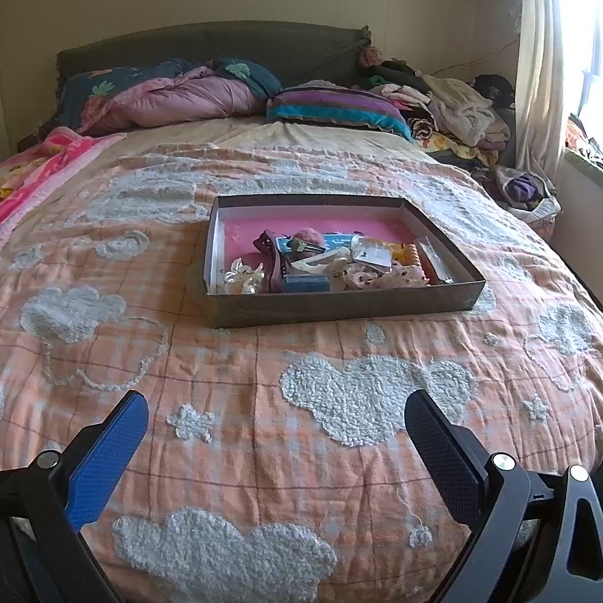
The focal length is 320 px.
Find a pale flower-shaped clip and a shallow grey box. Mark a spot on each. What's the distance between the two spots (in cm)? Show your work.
Pale flower-shaped clip: at (242, 281), depth ≈ 30.1 cm
Shallow grey box: at (227, 311), depth ≈ 27.6 cm
Difference in the image plane ≈ 3.0 cm
Depth difference = 30.1 - 27.6 = 2.5 cm
Distance = √(difference in the image plane² + depth difference²) = √(3.0² + 2.5²) = 3.9 cm
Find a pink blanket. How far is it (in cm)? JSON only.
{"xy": [22, 186], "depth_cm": 58.0}
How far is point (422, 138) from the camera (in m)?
1.396
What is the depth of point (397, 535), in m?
0.167
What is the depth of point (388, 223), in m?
0.460
